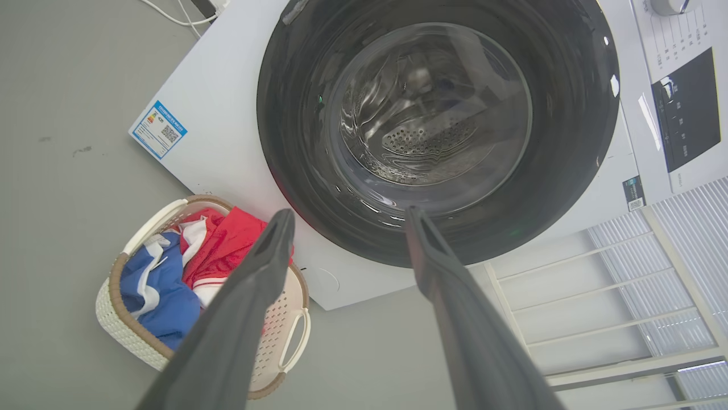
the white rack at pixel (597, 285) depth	157 cm.
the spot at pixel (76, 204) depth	43 cm.
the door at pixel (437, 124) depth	45 cm.
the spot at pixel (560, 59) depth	32 cm.
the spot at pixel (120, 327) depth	33 cm.
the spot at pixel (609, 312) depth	151 cm.
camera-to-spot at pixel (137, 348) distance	35 cm.
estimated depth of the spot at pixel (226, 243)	48 cm.
